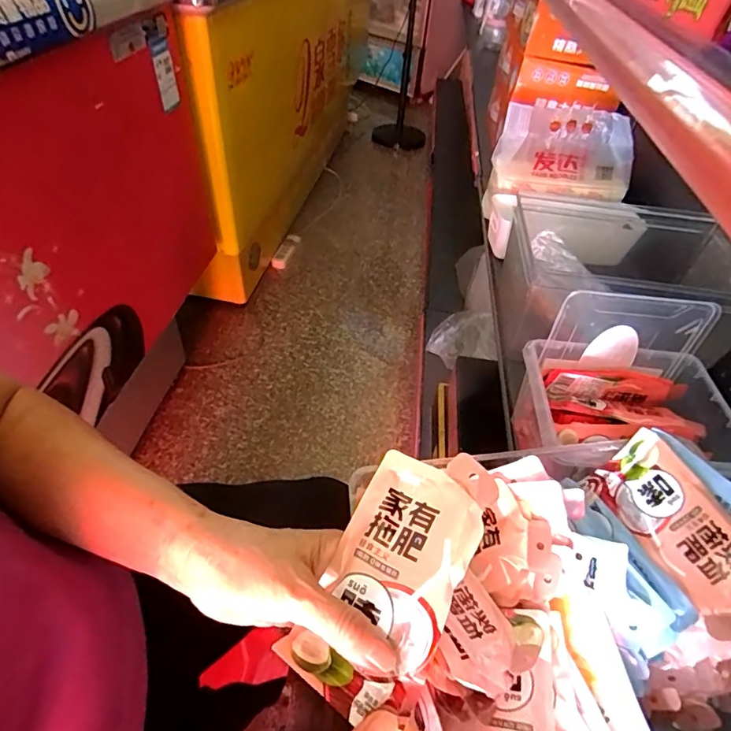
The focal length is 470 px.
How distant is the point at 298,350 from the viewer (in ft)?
4.651

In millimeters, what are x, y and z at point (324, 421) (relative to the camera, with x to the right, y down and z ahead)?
(-106, 148, 1237)

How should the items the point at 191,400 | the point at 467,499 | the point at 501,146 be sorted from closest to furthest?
the point at 467,499, the point at 501,146, the point at 191,400

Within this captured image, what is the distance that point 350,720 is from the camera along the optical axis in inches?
8.82

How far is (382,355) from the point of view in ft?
4.681

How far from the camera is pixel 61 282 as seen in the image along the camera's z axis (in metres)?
0.683

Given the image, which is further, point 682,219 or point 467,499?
point 682,219

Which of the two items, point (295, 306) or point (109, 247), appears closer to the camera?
point (109, 247)

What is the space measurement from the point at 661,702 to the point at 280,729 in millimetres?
325

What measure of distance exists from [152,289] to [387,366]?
2.248 ft

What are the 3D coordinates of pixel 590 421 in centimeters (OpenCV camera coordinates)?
(22.4, 5.6, 46.9)

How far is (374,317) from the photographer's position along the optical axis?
154.9cm

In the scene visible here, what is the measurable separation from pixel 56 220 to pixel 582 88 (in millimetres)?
1094

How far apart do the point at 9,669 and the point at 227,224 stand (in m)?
1.141

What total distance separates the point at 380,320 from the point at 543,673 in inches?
50.65

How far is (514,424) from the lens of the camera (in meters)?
0.592

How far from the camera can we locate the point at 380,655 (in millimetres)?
231

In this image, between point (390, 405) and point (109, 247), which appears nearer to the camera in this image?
point (109, 247)

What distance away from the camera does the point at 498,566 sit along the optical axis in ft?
1.144

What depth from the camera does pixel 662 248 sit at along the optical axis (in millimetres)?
753

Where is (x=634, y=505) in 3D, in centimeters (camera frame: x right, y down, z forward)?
(22.7, 11.8, 39.7)

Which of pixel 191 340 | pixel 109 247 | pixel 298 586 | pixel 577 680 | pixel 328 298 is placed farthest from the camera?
pixel 328 298

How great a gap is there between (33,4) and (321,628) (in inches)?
30.17
